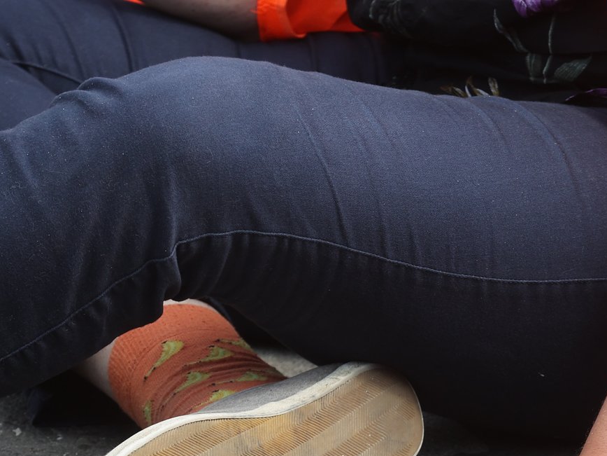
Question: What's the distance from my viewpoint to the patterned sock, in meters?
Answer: Depth: 1.61 metres.

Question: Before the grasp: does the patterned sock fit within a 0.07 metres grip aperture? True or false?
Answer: false

